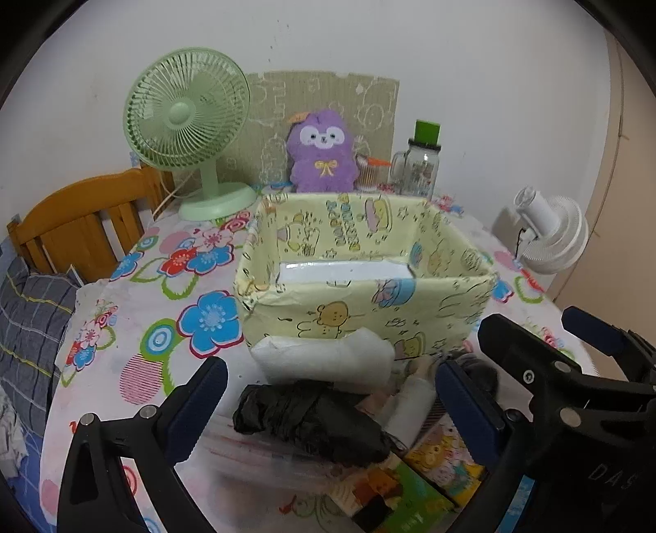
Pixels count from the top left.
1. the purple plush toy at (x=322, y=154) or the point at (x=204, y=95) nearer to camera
The point at (x=204, y=95).
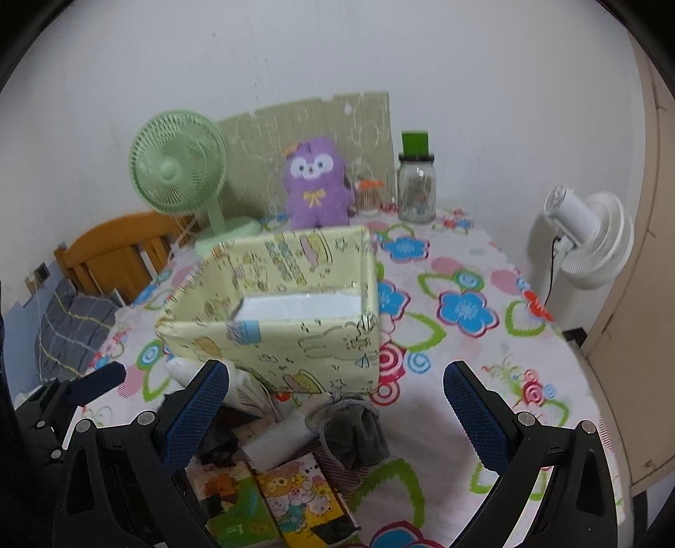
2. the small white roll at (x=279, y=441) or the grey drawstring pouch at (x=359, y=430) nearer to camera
The grey drawstring pouch.
